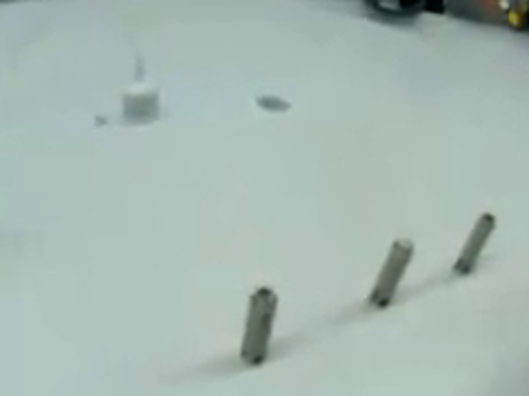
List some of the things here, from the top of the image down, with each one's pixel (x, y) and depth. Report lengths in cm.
small white bottle: [141, 101]; 45.0 cm
small metal cylinder: [481, 232]; 36.4 cm
small metal cylinder: [396, 261]; 31.2 cm
small metal cylinder: [263, 303]; 24.6 cm

